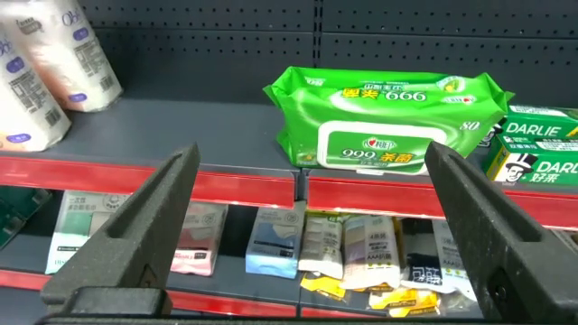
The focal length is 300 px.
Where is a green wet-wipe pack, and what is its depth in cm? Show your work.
Pixel: (366, 116)
Edges: (285, 118), (491, 125)
Size in pixels = √((491 − 285)² + (125 − 118)²) = 206 px
Physical size ≈ 18.2 cm
Depth = focal length × physical size / size in pixels = 300 × 18.2 / 206 = 26.5 cm
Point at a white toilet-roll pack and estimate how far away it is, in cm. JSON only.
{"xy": [47, 23], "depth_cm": 36.4}
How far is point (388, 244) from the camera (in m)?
0.65
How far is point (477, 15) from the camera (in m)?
0.47
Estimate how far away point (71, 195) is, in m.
0.72
